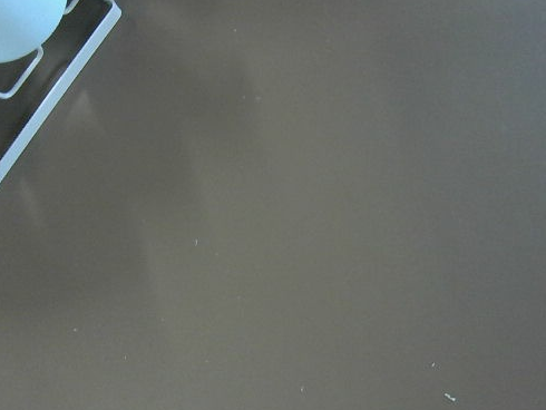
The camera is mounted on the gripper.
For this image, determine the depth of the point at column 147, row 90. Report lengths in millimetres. approximately 364 millimetres
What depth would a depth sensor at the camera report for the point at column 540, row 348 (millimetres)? approximately 343 millimetres
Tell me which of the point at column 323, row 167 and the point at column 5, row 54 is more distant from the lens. the point at column 323, row 167
